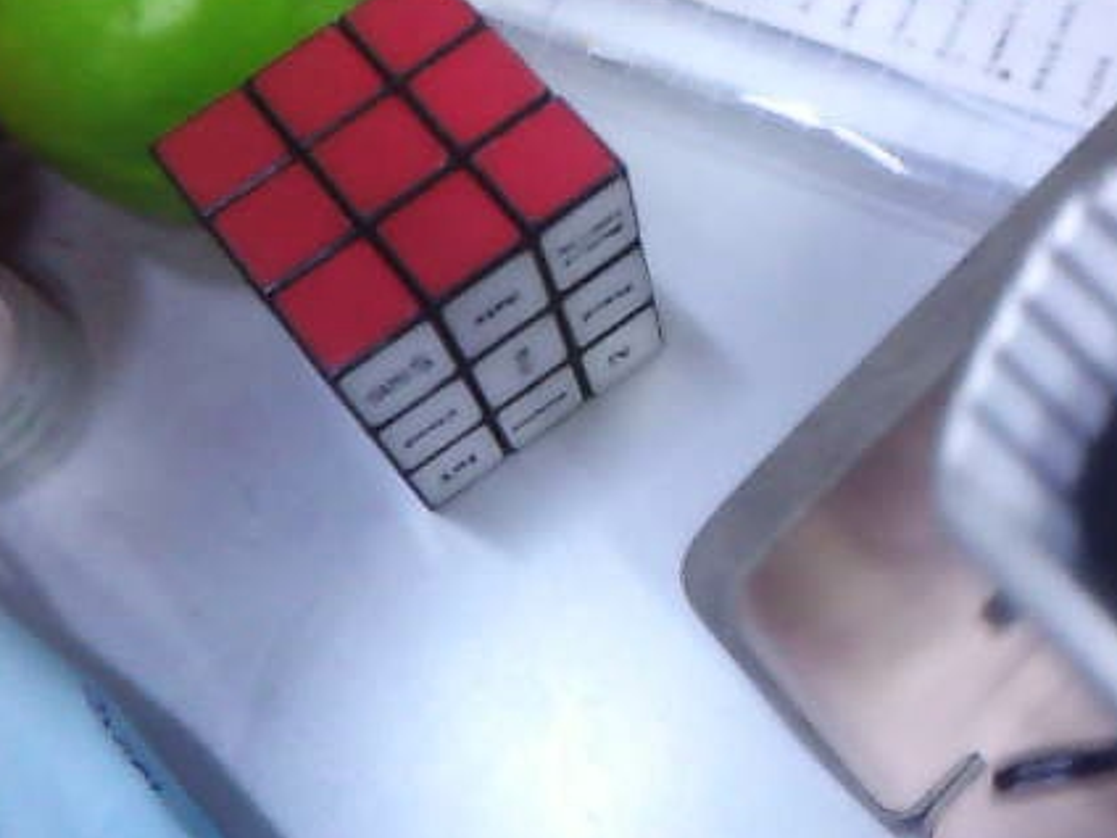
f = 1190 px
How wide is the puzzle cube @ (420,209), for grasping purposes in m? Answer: Somewhere near 0.056 meters.
